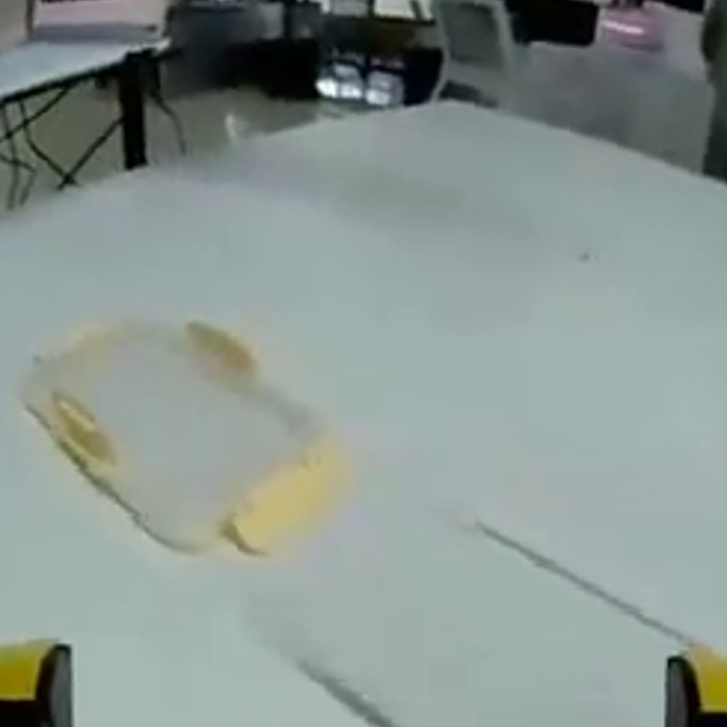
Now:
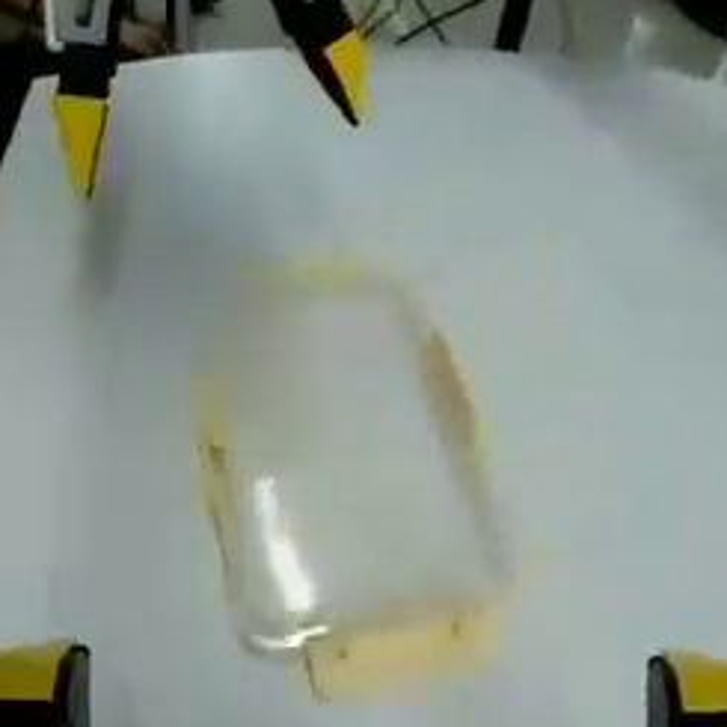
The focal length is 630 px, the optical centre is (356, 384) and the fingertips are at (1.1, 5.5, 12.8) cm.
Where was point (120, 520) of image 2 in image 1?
[37, 522]
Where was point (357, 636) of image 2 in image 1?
[254, 494]
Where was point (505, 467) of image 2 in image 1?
[287, 374]
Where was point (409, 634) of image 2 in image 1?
[283, 481]
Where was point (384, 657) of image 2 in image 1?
[277, 506]
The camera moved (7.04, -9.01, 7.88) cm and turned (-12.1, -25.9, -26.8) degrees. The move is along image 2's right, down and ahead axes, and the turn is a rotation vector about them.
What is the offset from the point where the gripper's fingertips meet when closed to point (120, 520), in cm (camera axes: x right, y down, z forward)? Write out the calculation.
In image 1: (37, 522)
Lens distortion: too large to triangulate
Depth by eye ≈ 22.8 cm
Right of the camera ≈ -9.2 cm
Down from the camera ≈ 5.3 cm
Offset = (right, down, depth) - fingertips = (-9.2, 5.3, 22.8) - (1.1, 5.5, 12.8) = (-10.3, -0.2, 10.0) cm
Would the fingertips close on that exact spot? no
